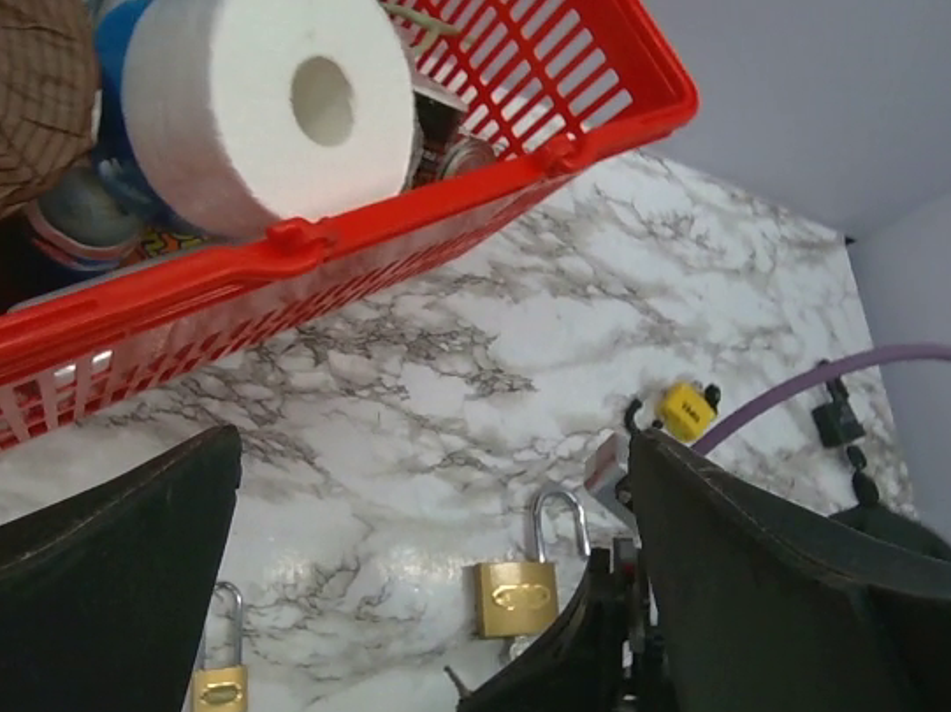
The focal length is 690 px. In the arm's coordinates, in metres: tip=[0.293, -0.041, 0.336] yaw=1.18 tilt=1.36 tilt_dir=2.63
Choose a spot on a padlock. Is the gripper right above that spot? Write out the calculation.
Padlock: at (220, 697)
Where the gripper would land: (177, 595)
Offset right in the picture ≈ 0.031 m
Offset up in the picture ≈ -0.053 m
Picture right, in the arm's axes = (cos(yaw), sin(yaw)) = (cos(1.18), sin(1.18)) = (0.381, 0.925)
Picture up, in the arm's axes = (-sin(yaw), cos(yaw)) = (-0.925, 0.381)
Move = offset right × picture right + offset up × picture up = 0.031 × (0.381, 0.925) + (-0.053) × (-0.925, 0.381) = (0.061, 0.008) m
Target = tip + move = (0.293, -0.041) + (0.061, 0.008) = (0.354, -0.033) m
Distance to move = √(0.061² + 0.008²) = 0.062 m
Lined up (within 0.02 m)? 0.062 ≥ 0.02, so no
